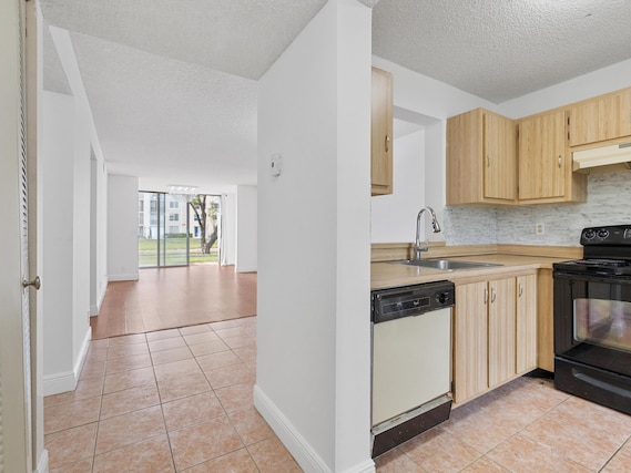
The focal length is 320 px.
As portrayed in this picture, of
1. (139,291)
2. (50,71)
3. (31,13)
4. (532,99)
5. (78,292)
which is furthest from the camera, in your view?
(139,291)

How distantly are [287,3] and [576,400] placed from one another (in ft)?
9.46

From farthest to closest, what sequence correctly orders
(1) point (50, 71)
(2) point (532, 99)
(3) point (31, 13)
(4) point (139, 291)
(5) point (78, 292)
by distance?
1. (4) point (139, 291)
2. (2) point (532, 99)
3. (5) point (78, 292)
4. (1) point (50, 71)
5. (3) point (31, 13)

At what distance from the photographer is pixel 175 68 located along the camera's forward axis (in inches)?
97.4

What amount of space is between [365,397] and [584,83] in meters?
3.13

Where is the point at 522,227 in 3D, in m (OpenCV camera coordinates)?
(2.01, -0.09, 3.10)

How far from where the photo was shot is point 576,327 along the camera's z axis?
2.17 metres

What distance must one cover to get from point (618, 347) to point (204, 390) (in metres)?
2.72

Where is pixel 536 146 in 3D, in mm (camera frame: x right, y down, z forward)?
(1905, -776, 2760)

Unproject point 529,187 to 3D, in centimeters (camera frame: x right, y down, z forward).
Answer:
(187, -43, 279)

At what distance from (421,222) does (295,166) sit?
5.94 ft

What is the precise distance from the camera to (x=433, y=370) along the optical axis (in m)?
1.68

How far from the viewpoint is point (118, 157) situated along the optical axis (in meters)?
5.24

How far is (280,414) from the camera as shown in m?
1.75

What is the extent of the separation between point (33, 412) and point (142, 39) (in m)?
1.79

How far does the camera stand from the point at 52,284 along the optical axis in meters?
2.19

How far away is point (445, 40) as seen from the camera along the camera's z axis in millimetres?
2179

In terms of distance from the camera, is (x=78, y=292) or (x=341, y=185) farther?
(x=78, y=292)

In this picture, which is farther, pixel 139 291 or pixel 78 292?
pixel 139 291

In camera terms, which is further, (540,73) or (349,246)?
(540,73)

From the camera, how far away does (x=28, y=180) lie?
1.25 meters

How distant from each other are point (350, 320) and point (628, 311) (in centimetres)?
185

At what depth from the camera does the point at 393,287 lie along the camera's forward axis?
60.8 inches
